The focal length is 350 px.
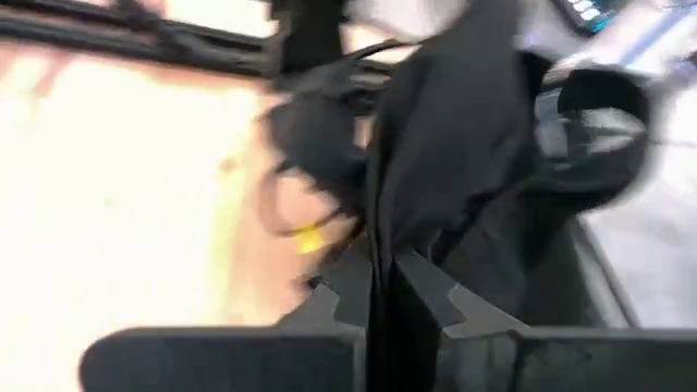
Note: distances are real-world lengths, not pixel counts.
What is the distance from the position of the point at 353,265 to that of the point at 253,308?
27.5 centimetres

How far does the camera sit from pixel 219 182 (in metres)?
0.390

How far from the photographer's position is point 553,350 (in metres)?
0.034

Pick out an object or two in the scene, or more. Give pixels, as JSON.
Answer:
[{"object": "backpack", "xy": [457, 130]}]

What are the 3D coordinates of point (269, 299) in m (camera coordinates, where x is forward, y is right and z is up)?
(0.338, -0.073, -0.099)

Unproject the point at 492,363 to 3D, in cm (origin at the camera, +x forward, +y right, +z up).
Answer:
(4.2, 1.8, -2.0)

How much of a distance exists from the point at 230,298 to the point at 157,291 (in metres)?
0.064

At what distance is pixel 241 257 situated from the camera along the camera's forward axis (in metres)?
0.353

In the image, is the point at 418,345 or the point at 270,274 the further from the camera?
the point at 270,274

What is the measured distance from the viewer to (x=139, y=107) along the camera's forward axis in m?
0.415

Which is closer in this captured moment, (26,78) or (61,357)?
(61,357)

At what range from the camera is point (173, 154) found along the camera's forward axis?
0.393 metres

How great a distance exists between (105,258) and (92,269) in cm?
1.3

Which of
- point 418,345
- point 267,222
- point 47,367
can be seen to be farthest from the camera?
point 267,222

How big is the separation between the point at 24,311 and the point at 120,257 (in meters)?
0.074

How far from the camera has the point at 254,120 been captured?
0.452 meters

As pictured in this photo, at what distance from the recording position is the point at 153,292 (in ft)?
1.025

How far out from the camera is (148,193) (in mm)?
360
